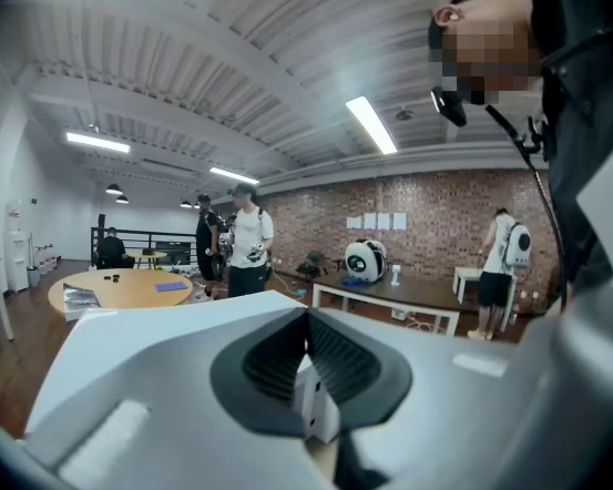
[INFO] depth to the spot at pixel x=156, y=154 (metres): 2.57
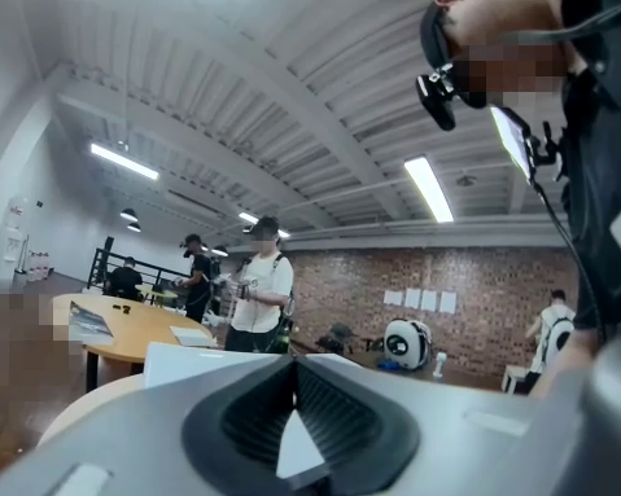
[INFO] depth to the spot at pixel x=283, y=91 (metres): 1.30
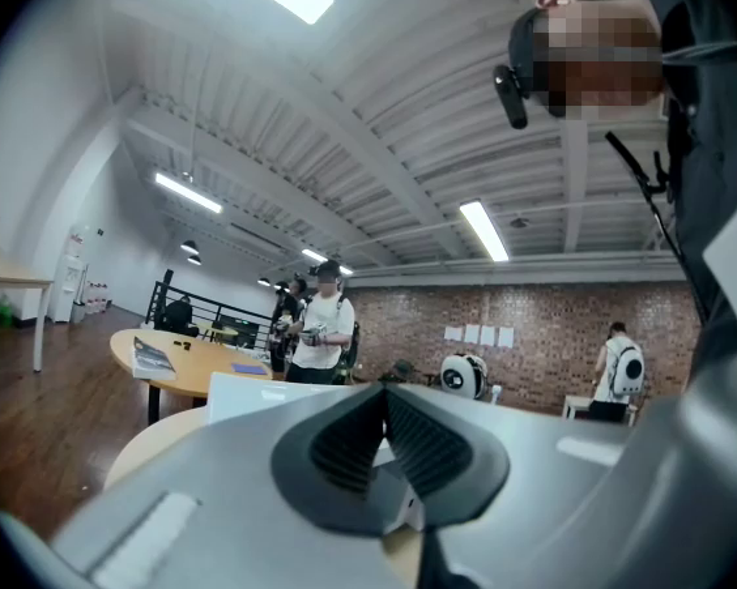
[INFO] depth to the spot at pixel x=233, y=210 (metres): 3.36
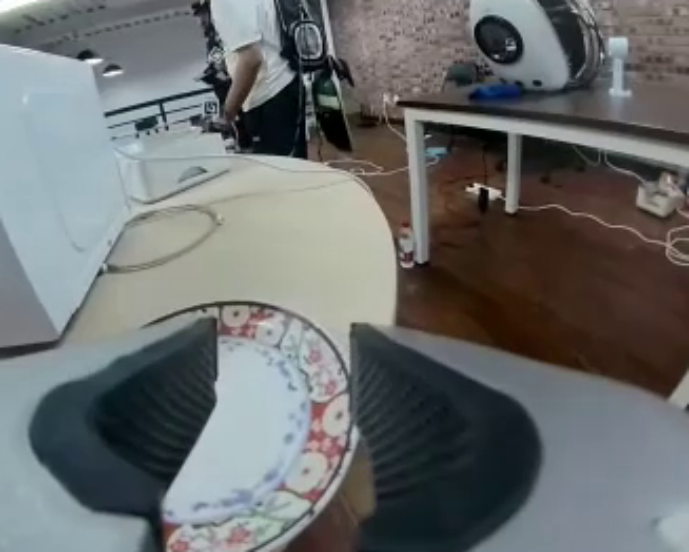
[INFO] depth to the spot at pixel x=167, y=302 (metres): 0.26
